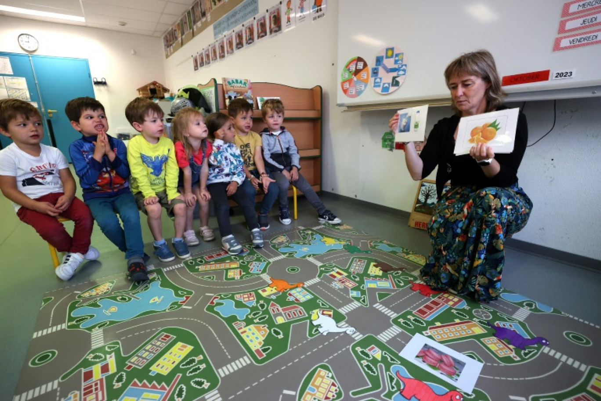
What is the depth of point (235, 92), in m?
2.338
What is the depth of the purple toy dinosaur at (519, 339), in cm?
102.3
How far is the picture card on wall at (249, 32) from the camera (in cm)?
358.6
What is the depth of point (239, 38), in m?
3.807
